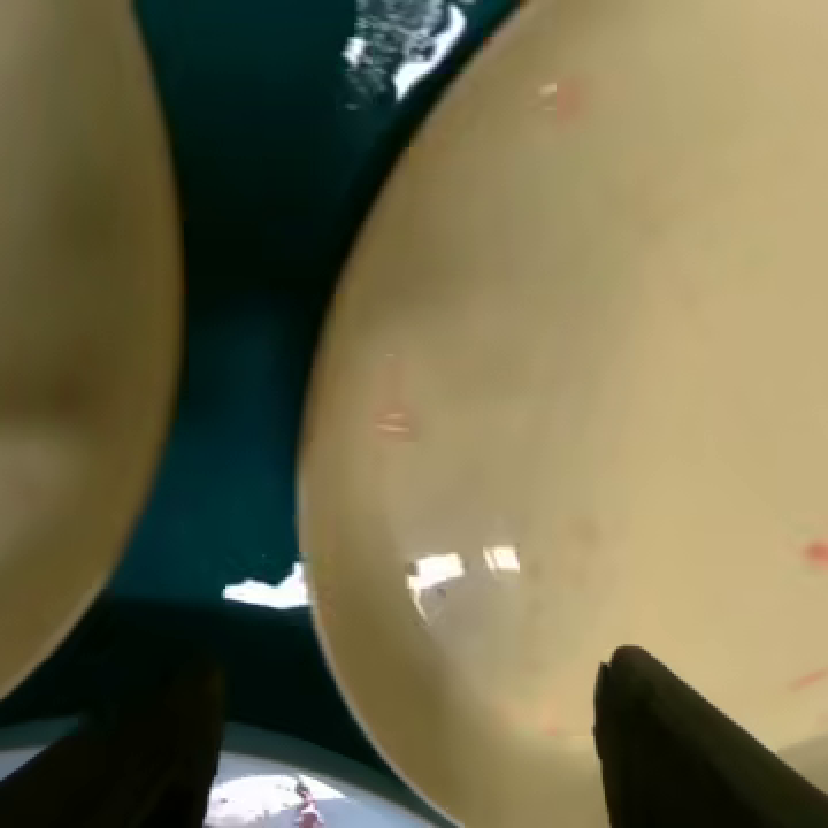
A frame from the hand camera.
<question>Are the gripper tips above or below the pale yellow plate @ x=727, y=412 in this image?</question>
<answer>below</answer>
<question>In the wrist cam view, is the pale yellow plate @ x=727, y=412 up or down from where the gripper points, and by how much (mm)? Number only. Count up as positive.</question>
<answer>13</answer>
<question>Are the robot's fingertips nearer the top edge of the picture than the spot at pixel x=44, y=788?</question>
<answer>yes</answer>
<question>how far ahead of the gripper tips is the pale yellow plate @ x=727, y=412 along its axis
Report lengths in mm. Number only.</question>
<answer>52</answer>
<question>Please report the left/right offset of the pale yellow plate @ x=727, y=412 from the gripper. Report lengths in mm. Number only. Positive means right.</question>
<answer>58</answer>
